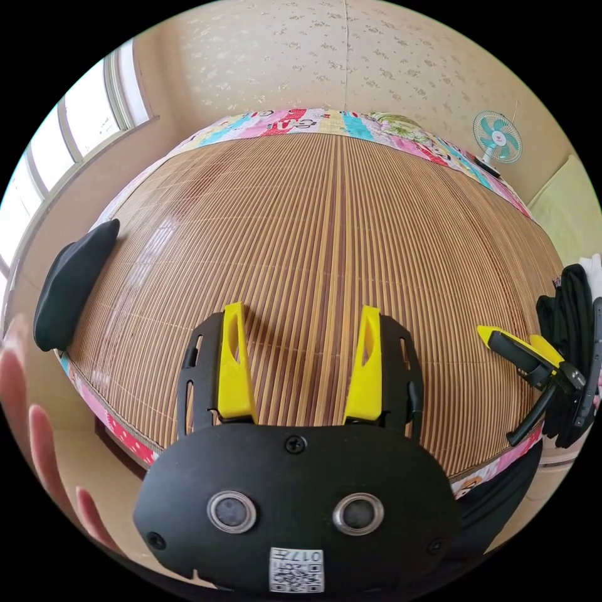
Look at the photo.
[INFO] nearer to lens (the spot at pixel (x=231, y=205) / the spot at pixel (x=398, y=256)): The spot at pixel (x=398, y=256).
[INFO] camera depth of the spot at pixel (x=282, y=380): 0.144 m.
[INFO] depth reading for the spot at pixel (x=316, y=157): 0.322 m.
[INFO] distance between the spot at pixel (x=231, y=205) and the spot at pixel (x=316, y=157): 0.244 m.
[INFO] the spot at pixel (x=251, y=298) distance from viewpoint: 0.177 m.
